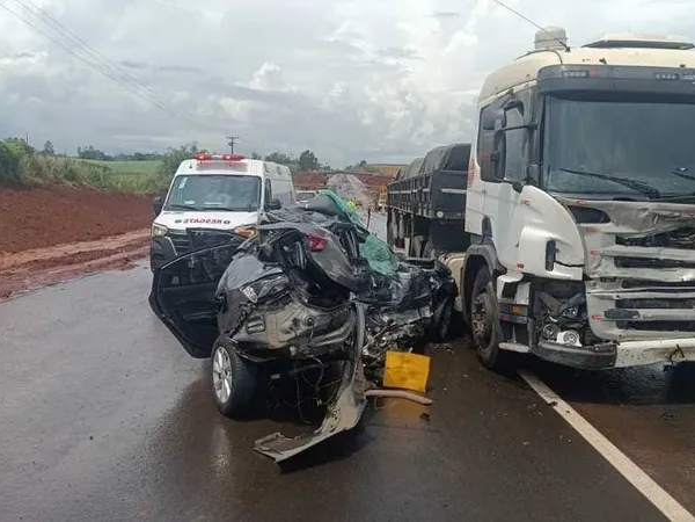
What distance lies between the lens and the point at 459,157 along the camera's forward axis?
10.8m

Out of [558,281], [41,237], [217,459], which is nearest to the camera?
[217,459]

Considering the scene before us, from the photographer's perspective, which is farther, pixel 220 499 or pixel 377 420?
pixel 377 420

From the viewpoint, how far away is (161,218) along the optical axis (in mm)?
12907

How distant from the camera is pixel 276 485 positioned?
474 centimetres

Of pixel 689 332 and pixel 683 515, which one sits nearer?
pixel 683 515

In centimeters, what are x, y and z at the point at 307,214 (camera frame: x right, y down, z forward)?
(-40, -47, 742)

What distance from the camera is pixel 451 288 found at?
8984 mm

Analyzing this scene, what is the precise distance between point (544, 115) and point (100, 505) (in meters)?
4.53

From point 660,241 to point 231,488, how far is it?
12.5 feet

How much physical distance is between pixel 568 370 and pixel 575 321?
66.4 inches

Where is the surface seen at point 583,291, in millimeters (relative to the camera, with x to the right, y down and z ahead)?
(1921, 250, 6034)

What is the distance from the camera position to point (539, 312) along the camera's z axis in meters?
6.28

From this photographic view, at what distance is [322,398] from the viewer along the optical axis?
638 centimetres

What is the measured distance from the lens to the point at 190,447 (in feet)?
17.8

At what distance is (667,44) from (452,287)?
3537 millimetres

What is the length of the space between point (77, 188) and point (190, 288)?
1340 inches

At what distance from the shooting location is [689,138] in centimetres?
624

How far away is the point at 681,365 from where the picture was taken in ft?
25.0

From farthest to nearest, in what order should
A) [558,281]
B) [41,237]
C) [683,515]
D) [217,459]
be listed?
[41,237] > [558,281] > [217,459] > [683,515]

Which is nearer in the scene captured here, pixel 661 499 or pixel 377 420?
pixel 661 499

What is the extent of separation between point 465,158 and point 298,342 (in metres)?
6.00

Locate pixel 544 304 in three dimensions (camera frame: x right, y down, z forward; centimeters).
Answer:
(167, 37, 626)
